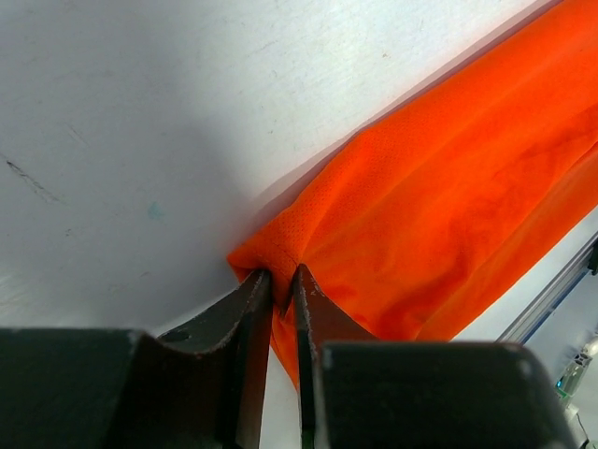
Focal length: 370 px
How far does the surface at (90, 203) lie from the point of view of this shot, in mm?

102 mm

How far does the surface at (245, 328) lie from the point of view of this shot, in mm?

85 mm

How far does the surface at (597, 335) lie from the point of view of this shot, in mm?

843 mm

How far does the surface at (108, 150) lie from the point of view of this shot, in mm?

99 mm

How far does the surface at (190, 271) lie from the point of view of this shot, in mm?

131 mm

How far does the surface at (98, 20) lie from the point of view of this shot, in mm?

86 mm

